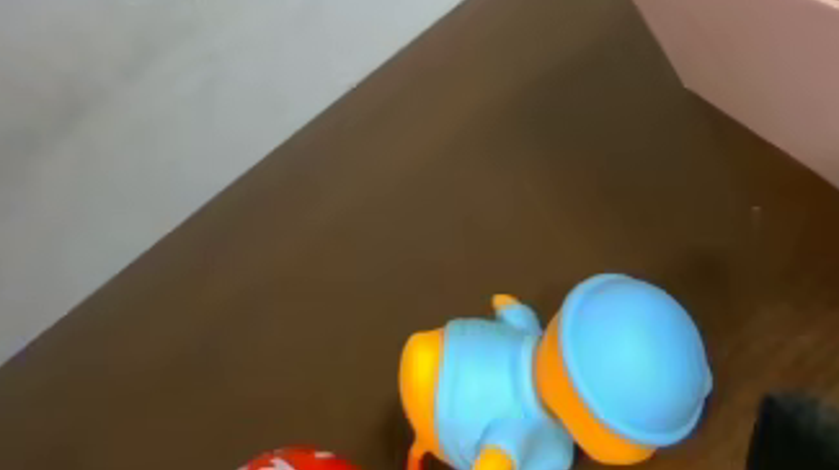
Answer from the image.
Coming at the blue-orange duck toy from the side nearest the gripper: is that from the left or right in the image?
left
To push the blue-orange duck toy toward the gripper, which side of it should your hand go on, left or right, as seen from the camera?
right
